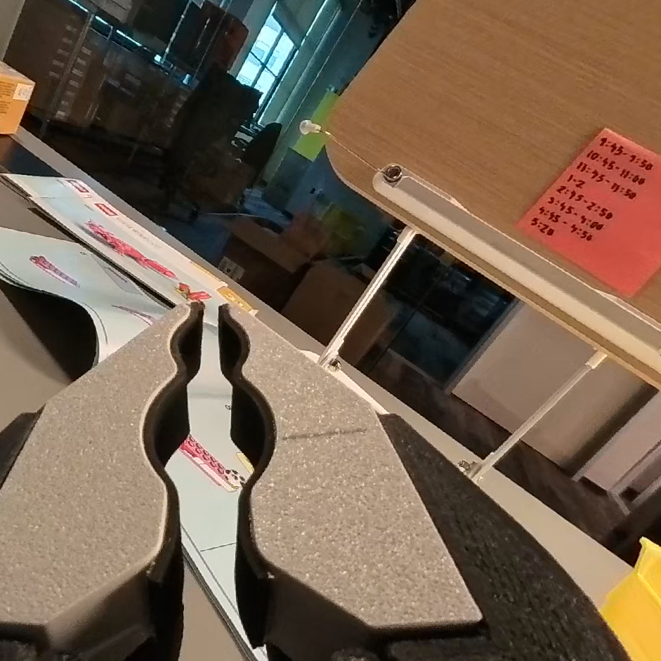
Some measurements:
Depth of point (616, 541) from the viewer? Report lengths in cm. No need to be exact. Roughly 282 centimetres.
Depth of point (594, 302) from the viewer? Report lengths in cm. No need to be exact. Roughly 36 centimetres.
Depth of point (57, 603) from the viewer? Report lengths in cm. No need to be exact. Roughly 6 centimetres.
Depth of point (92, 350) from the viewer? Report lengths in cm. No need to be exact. Roughly 30 centimetres.
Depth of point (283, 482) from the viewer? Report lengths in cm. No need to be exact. Roughly 8 centimetres.
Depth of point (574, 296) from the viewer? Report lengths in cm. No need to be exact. Roughly 37 centimetres.
